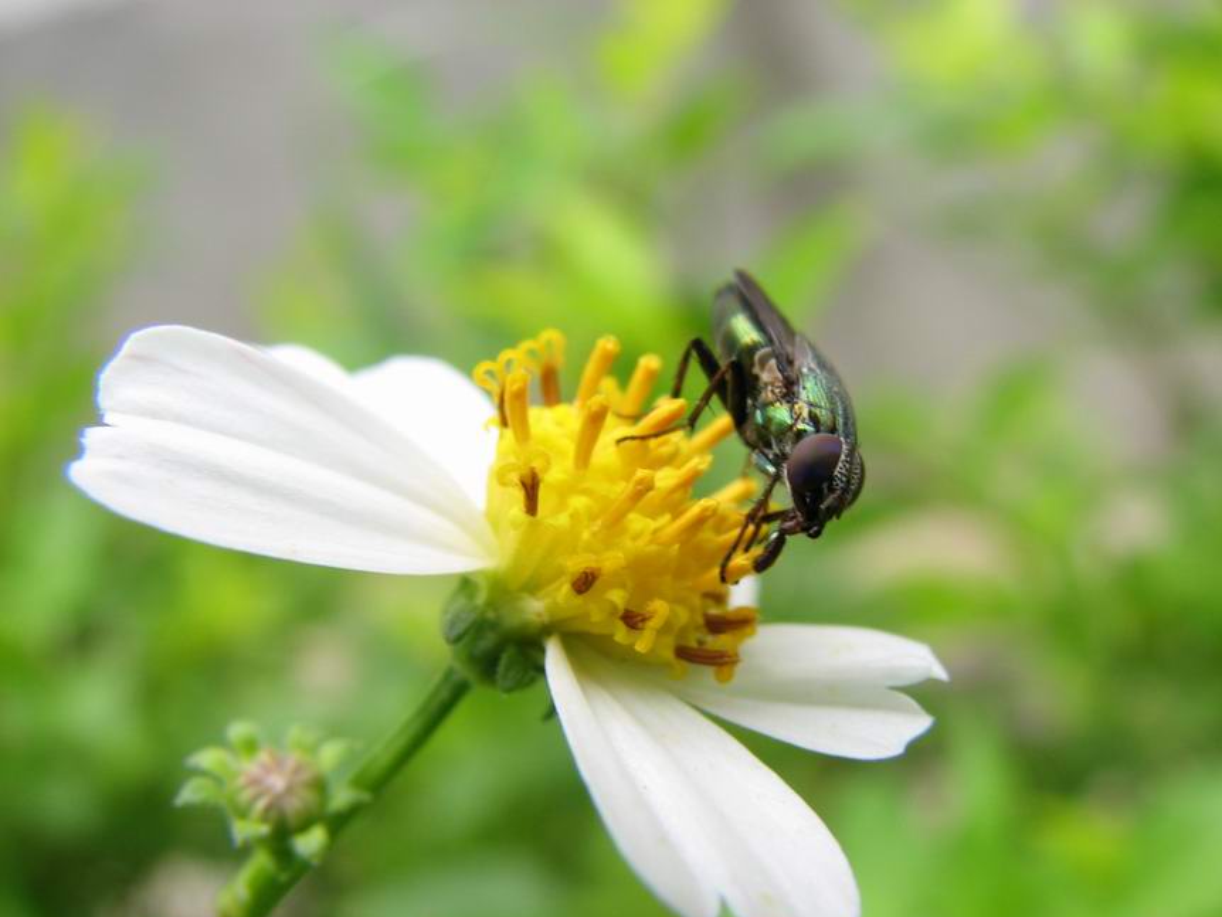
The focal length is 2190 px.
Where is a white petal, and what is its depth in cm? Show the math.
Pixel: (270, 461)
Edge pixels: (99, 397), (488, 539)
Apparent size = √((488 − 99)² + (539 − 397)²) = 414 px
Actual size ≈ 1.1 cm
Depth = focal length × actual size ÷ apparent size = 2190 × 1.1 ÷ 414 = 5.8 cm
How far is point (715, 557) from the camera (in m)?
0.064
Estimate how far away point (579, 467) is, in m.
0.064
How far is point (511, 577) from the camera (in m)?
0.062
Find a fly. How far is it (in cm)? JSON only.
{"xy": [778, 417], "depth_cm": 6.6}
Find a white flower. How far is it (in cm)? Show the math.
Pixel: (556, 566)
Edge pixels: (135, 335), (854, 886)
Apparent size = √((854 − 135)² + (886 − 335)²) = 906 px
Actual size ≈ 2.5 cm
Depth = focal length × actual size ÷ apparent size = 2190 × 2.5 ÷ 906 = 6.0 cm
